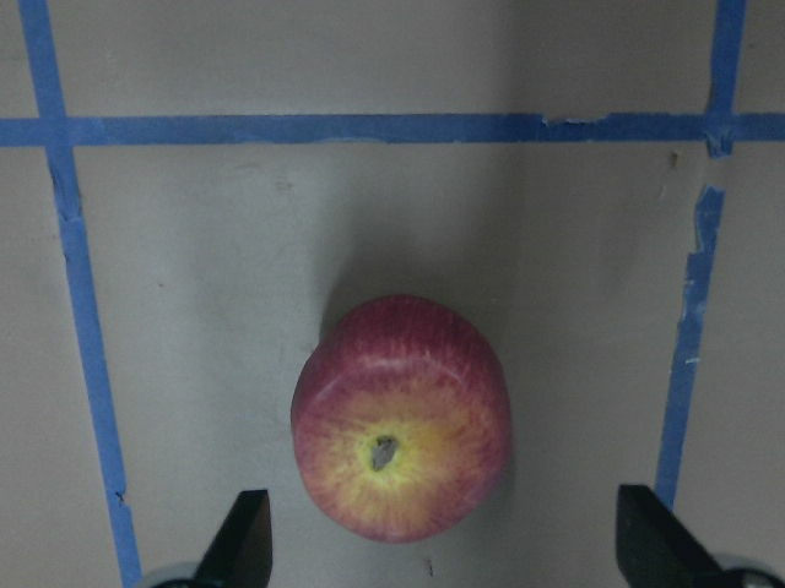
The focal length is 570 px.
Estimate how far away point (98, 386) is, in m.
0.23
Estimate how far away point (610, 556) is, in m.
0.26
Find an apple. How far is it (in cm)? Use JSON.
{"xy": [401, 428], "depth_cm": 17.4}
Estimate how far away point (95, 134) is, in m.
0.20
